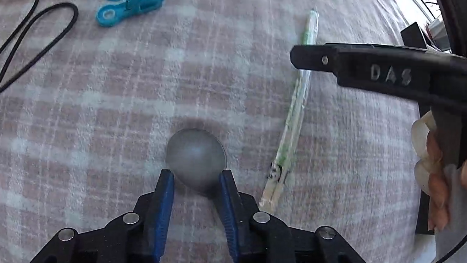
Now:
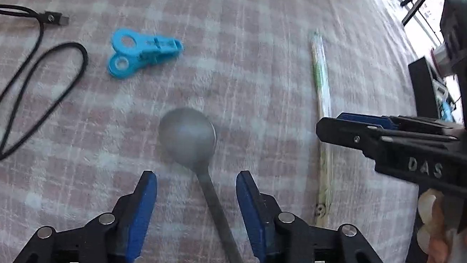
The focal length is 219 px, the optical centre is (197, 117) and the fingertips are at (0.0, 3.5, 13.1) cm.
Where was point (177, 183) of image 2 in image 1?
[159, 120]
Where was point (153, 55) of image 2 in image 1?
[137, 4]
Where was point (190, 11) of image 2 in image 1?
out of view
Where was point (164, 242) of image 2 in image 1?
[147, 183]
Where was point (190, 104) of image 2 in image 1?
[172, 45]
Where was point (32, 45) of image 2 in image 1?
[28, 9]
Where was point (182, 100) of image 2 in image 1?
[164, 42]
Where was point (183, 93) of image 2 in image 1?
[165, 35]
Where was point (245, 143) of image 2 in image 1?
[228, 81]
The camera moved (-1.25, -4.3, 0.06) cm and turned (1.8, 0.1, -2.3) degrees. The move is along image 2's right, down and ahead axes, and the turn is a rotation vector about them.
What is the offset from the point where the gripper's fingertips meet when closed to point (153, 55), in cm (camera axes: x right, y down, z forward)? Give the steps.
In image 1: (137, 4)
Lens distortion: too large to triangulate
Estimated depth ~ 16.3 cm
Right of the camera ~ -3.5 cm
Down from the camera ~ -4.8 cm
Offset = (right, down, depth) - fingertips = (-3.5, -4.8, 16.3) - (0.0, 3.5, 13.1) = (-3.5, -8.3, 3.2) cm
Between the fingers? no
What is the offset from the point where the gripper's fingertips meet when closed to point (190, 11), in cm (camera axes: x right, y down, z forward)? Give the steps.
In image 1: out of view, so can't triangulate
Estimated depth ~ 19.2 cm
Right of the camera ~ -0.7 cm
Down from the camera ~ -10.1 cm
Offset = (right, down, depth) - fingertips = (-0.7, -10.1, 19.2) - (0.0, 3.5, 13.1) = (-0.7, -13.6, 6.1) cm
Between the fingers? no
